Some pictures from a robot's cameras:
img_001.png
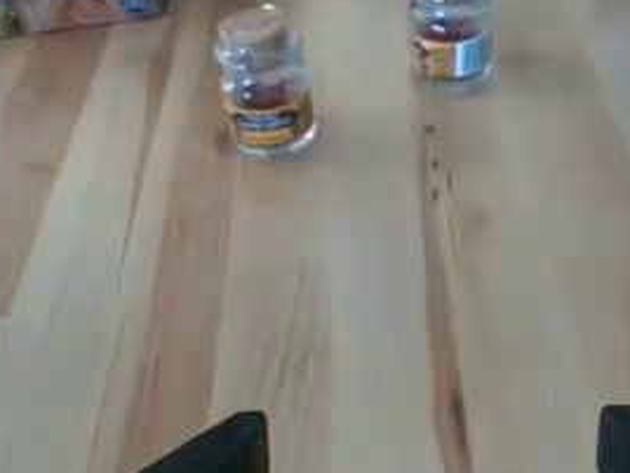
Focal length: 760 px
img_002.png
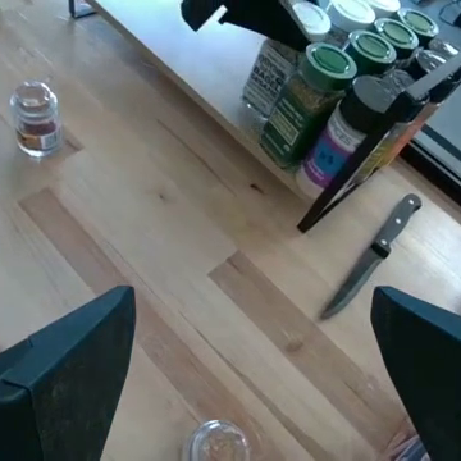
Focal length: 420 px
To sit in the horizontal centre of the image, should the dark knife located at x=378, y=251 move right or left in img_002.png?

left

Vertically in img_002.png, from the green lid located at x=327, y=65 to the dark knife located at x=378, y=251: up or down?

down

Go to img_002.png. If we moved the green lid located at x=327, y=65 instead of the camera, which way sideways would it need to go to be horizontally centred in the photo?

left

